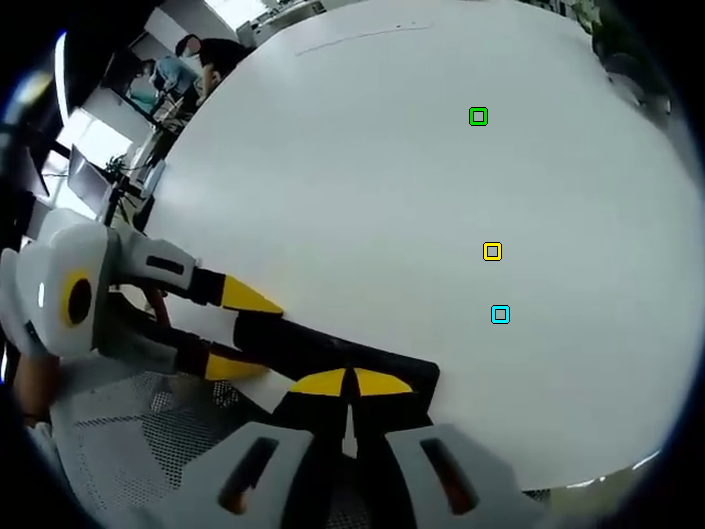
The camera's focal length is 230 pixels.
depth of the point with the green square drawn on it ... 148 mm
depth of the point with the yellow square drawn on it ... 122 mm
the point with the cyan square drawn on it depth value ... 112 mm
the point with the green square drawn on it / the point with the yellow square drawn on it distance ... 126 mm
